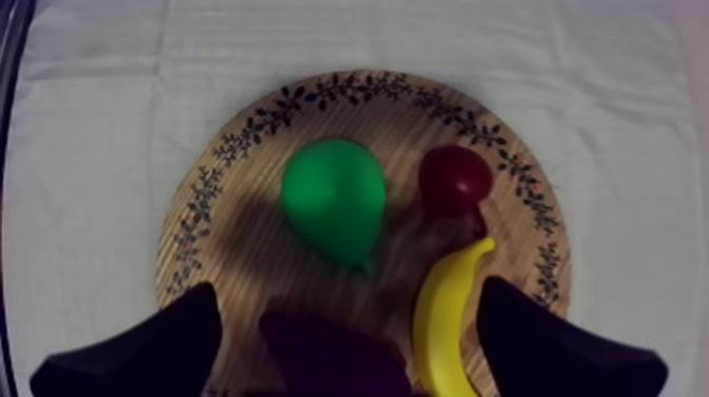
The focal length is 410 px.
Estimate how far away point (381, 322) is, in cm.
27.3
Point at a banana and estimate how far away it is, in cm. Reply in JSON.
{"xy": [444, 292], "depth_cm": 25.3}
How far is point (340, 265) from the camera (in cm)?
27.3
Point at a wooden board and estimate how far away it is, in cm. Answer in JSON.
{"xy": [232, 246], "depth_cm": 26.1}
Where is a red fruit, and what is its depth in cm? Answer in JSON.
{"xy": [454, 172], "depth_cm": 24.9}
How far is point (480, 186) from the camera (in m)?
0.249
